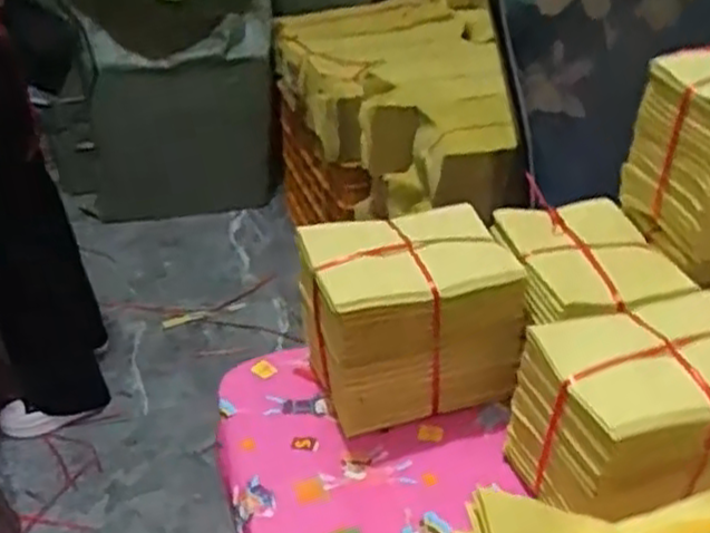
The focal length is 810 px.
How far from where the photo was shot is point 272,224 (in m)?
2.500

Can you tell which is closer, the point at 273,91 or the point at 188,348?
the point at 188,348

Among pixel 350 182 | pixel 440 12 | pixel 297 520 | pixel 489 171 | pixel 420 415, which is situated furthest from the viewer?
pixel 440 12

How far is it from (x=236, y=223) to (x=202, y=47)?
0.529m

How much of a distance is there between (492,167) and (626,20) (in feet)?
1.110

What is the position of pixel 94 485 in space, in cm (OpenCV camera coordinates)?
(-52.4, 44.0, 160.9)

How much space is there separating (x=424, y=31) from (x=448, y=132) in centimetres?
68.3

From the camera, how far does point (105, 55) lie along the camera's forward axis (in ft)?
7.376

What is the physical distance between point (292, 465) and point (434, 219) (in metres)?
0.240

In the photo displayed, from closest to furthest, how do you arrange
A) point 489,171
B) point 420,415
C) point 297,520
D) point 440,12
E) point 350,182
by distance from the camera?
1. point 297,520
2. point 420,415
3. point 489,171
4. point 350,182
5. point 440,12

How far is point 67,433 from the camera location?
5.651 feet

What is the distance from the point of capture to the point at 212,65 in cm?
224.8

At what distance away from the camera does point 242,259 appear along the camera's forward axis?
2305 millimetres

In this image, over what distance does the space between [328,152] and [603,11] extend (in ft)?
2.615

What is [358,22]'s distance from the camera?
7.068 ft

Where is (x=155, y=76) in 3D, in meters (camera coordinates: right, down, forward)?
(-0.568, -0.537, 2.388)

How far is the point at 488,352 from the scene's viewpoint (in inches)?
26.18

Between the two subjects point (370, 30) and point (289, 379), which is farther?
point (370, 30)

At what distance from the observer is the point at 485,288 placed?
0.643 metres

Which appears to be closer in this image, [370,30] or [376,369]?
[376,369]

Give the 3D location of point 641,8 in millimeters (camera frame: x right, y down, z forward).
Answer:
(419, -374, 1216)

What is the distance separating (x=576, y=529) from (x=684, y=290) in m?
0.296

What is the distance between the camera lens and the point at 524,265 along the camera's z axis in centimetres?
67.4
